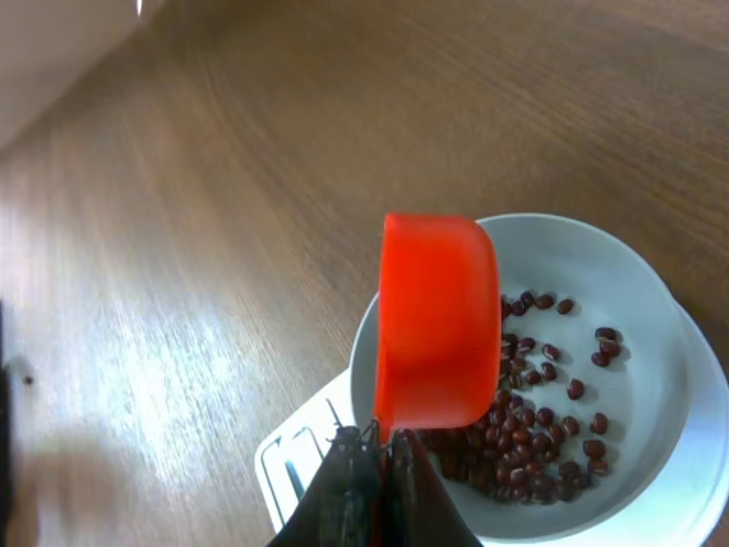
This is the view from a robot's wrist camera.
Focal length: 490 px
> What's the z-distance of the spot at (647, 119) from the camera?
Maybe 29.2cm.
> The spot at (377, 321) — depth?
Looks like 21.5cm.
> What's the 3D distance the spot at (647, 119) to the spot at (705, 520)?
22.4cm
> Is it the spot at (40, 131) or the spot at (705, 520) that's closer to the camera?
the spot at (705, 520)
